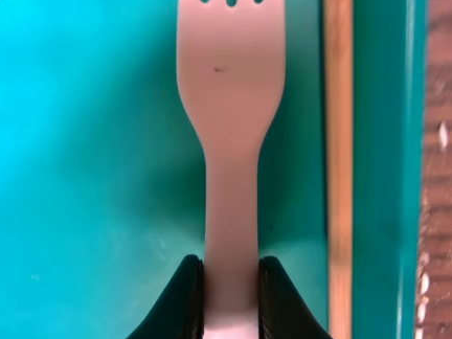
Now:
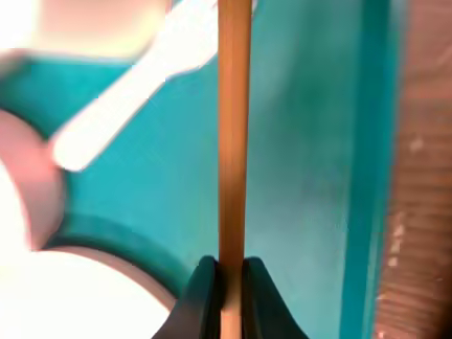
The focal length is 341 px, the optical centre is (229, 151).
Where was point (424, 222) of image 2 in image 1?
out of view
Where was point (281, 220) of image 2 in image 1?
hidden
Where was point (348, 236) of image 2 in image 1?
[355, 302]
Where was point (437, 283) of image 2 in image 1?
out of view
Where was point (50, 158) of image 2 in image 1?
out of view
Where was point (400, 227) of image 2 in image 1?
[430, 275]
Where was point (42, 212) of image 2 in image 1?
out of view
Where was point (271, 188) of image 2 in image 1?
hidden
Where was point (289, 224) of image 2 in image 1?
hidden
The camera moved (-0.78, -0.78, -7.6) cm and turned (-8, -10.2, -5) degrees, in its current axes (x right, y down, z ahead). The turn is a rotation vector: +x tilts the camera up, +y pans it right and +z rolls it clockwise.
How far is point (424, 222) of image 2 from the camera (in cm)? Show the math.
Match in image 1: out of view, so can't triangulate
Depth by eye ≈ 17.6 cm
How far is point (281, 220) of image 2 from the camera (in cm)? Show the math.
Match in image 1: hidden, so can't triangulate
Depth by eye ≈ 19.6 cm
